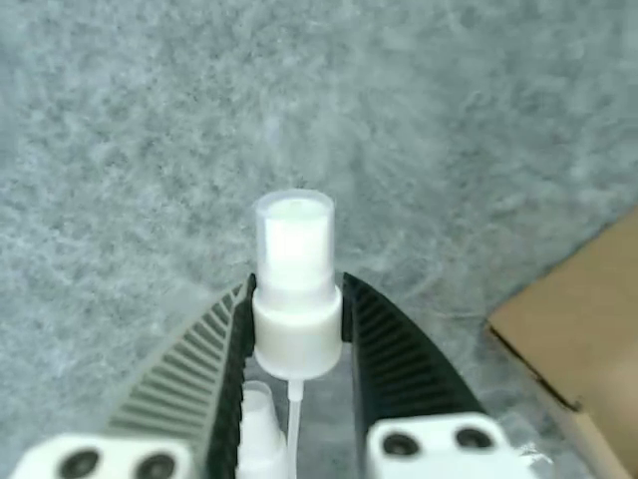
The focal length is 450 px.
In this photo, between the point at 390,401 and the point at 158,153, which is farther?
the point at 158,153

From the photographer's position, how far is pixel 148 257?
0.151 metres

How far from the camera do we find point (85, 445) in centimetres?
7.4

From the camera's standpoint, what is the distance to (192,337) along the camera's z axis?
4.24 inches

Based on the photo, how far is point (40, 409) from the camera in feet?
0.555

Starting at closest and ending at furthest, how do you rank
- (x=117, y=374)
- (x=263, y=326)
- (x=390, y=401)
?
(x=390, y=401)
(x=263, y=326)
(x=117, y=374)

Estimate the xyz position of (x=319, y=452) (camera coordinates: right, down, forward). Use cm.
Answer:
(0.3, 9.1, 19.2)

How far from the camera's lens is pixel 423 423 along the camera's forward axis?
0.081 m

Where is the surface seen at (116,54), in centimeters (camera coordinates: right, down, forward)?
(-5.6, -5.2, 13.1)

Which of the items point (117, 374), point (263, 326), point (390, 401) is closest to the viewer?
point (390, 401)

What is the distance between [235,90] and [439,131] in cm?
6.9

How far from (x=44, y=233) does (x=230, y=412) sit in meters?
0.094

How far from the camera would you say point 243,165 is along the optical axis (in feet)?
0.479

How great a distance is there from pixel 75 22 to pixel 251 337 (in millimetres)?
100

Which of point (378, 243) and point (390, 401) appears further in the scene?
point (378, 243)

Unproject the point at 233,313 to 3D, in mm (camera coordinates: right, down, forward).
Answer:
(-21, 20, 118)

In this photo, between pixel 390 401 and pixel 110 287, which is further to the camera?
pixel 110 287

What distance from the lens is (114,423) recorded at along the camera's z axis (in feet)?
0.270

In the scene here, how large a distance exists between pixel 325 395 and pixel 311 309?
0.241ft

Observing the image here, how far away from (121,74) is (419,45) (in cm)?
9.1

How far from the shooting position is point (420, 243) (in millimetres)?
163

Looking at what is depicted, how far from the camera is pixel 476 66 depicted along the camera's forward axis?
5.87 inches

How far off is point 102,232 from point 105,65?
5.1 centimetres
